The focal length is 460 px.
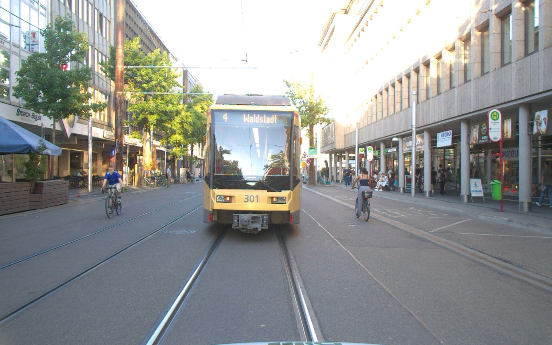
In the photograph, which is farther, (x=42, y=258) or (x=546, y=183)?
(x=546, y=183)

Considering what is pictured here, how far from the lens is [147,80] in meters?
35.4

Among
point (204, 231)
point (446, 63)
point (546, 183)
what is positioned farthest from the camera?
point (446, 63)

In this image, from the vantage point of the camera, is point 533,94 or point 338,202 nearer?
point 533,94

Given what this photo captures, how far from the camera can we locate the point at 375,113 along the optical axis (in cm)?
3929

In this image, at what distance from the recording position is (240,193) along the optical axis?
997 cm

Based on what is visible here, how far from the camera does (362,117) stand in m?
44.4

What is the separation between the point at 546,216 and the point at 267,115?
10463 mm

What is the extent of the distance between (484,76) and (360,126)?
24.8m

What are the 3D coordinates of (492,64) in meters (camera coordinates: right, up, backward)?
(8.64, 4.08, -18.97)

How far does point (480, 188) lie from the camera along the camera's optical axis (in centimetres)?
2250

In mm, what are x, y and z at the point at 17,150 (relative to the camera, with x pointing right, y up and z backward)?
(-9154, 647, -16164)

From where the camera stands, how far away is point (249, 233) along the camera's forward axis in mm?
10265

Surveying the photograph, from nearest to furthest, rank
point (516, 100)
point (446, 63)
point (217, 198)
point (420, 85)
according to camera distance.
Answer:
point (217, 198), point (516, 100), point (446, 63), point (420, 85)

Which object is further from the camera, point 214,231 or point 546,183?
point 546,183

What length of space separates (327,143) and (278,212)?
5198 cm

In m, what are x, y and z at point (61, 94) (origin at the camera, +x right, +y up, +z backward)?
(-9.69, 3.17, -20.52)

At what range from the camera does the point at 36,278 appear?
22.1 feet

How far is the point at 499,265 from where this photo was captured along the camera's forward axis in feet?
28.1

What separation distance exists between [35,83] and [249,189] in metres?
15.4

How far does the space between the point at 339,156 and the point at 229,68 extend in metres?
31.1

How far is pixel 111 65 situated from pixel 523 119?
2762cm

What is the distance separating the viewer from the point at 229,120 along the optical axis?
10.6 metres
